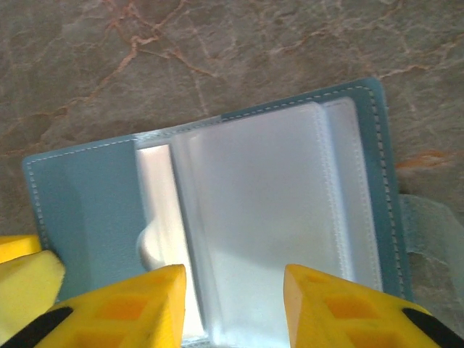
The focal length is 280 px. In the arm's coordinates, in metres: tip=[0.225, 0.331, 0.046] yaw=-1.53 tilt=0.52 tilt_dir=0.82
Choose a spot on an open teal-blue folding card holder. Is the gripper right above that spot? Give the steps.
Open teal-blue folding card holder: at (86, 196)
Spot straight below the gripper: (254, 256)
Gap right in the image ≈ -0.077 m
Gap up in the image ≈ 0.021 m
Image right, in the arm's axes = (cos(yaw), sin(yaw)) = (cos(-1.53), sin(-1.53)) = (0.041, -0.999)
Image up, in the arm's axes = (-sin(yaw), cos(yaw)) = (0.999, 0.041)
Move = gap right · image right + gap up · image up = -0.077 · (0.041, -0.999) + 0.021 · (0.999, 0.041) = (0.018, 0.078) m
New position = tip + move = (0.225, 0.331) + (0.018, 0.078) = (0.243, 0.409) m
Distance to move = √(0.018² + 0.078²) = 0.080 m
Lined up (within 0.02 m)? 0.080 ≥ 0.02, so no
